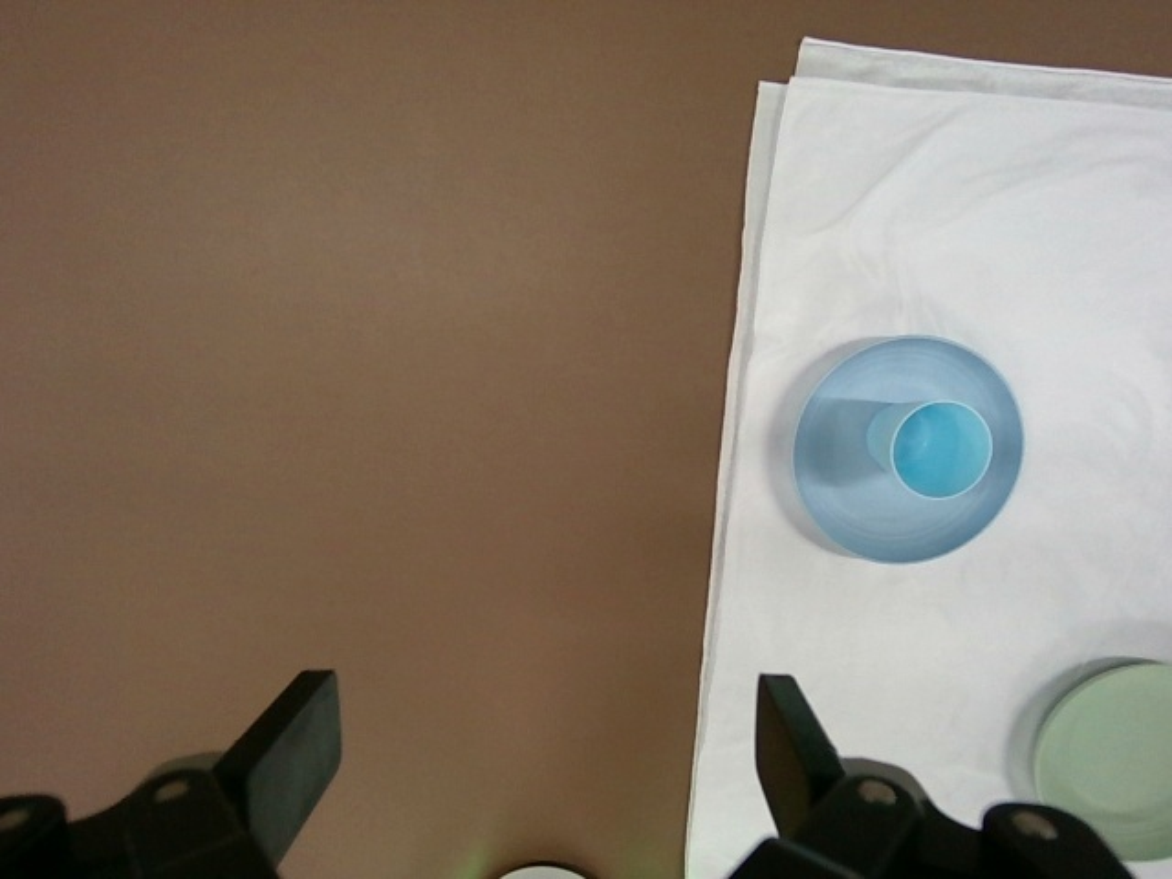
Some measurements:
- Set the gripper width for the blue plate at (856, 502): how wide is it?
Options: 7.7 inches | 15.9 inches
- 7.7 inches
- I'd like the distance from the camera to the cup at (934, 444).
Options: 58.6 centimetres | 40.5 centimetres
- 58.6 centimetres
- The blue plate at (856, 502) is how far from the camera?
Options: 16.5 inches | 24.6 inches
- 24.6 inches
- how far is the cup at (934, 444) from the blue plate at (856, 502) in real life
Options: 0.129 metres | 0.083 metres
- 0.083 metres
